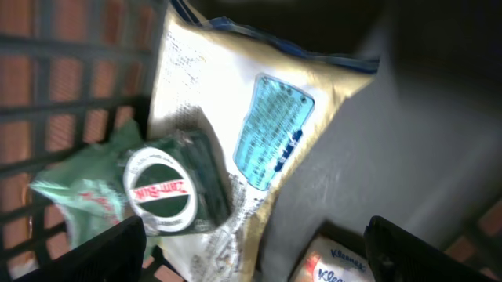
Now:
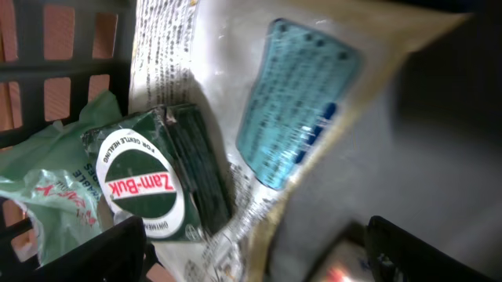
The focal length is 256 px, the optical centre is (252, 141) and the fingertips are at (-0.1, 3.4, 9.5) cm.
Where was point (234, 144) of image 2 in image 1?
[232, 159]
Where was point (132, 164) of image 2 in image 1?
[155, 175]
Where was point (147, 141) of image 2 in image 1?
[168, 157]
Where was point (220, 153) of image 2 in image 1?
[221, 165]
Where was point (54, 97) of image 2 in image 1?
[92, 125]
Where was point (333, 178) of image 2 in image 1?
[309, 186]
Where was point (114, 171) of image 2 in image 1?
[140, 181]
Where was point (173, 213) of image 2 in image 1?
[186, 211]
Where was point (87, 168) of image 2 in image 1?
[118, 178]
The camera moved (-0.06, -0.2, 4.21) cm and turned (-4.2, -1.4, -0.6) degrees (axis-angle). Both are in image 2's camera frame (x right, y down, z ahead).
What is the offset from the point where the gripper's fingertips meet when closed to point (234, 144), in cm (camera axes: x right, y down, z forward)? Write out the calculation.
Same point in image 1: (232, 159)
Lens distortion: small
Corrected for the turn = (232, 159) rotated by (4.2, 1.4, 0.6) degrees = (238, 140)
Shift in x = 238 - 234 = 4 px, too small to triangulate
Depth by eye ~ 12.3 cm
Right of the camera = (x - centre x) * depth / focal length = (234 - 252) * 12.3 / 256 = -0.9 cm
Down from the camera = (y - centre y) * depth / focal length = (144 - 141) * 12.3 / 256 = 0.1 cm
From the fingertips = (right, down, depth) - fingertips = (-0.9, 0.1, 12.3) - (-0.1, 3.4, 9.5) = (-0.8, -3.3, 2.8) cm
Would the fingertips close on that exact spot? no
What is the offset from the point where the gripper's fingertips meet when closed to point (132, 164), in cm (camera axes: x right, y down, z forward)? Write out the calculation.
Same point in image 1: (155, 175)
Lens distortion: small
Corrected for the turn = (155, 175) rotated by (4.2, 1.4, 0.6) degrees = (162, 155)
Shift in x = 162 - 132 = 30 px
Pixels from centre = 162 - 252 = -90 px
Depth = (focal length * move right - pixels from centre * move ahead) / shift = (256 * (-0.06) - (-90) * 4.21) / 30 = (-15.36 - (-378.9)) / 30 = 363.54 / 30 = 12.1 cm
Right of the camera = (x - centre x) * depth / focal length = (132 - 252) * 12.1 / 256 = -5.7 cm
Down from the camera = (y - centre y) * depth / focal length = (164 - 141) * 12.1 / 256 = 1.1 cm
From the fingertips = (right, down, depth) - fingertips = (-5.7, 1.1, 12.1) - (-0.1, 3.4, 9.5) = (-5.6, -2.3, 2.6) cm
Would the fingertips close on that exact spot? no
